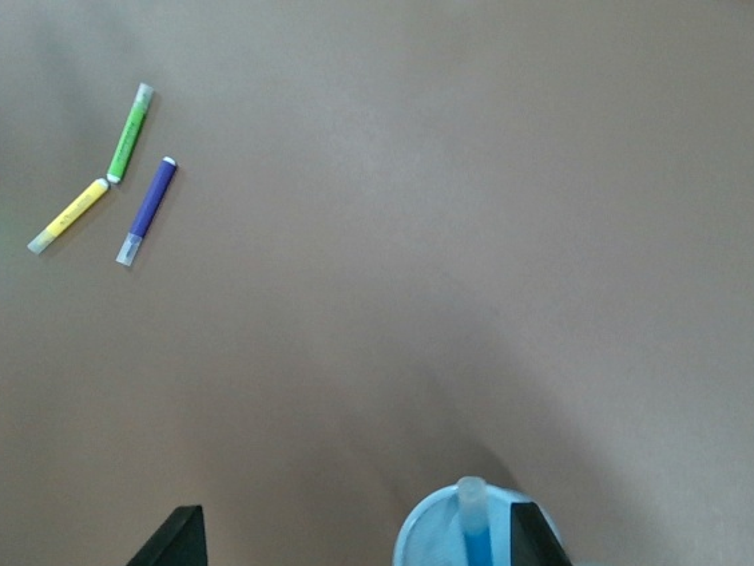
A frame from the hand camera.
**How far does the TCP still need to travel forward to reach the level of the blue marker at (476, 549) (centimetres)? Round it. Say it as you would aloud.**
thirteen centimetres

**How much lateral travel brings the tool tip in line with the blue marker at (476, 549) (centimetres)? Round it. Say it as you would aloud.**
right by six centimetres

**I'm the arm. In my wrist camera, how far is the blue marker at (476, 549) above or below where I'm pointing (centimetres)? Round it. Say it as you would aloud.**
down by nine centimetres

